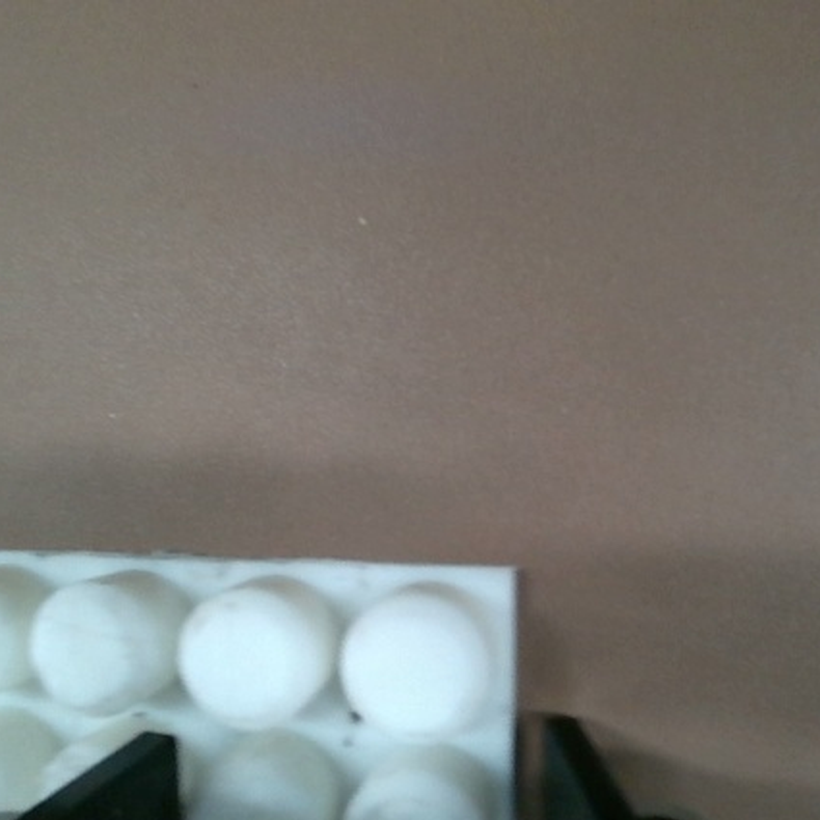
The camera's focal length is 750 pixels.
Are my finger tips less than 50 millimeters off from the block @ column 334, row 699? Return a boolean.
True
